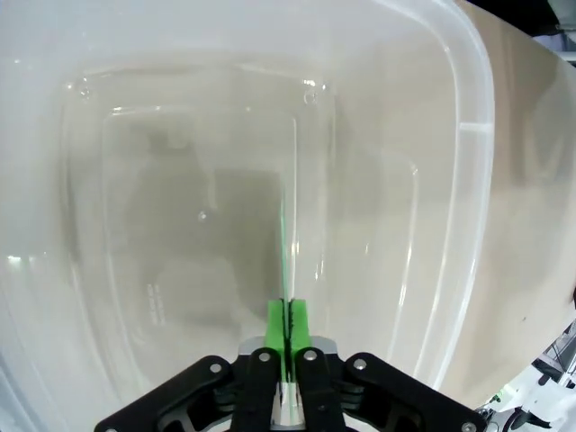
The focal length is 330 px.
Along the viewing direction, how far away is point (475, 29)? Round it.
23 centimetres.
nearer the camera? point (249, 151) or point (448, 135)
Point (249, 151).
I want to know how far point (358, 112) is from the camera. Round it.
20 centimetres.
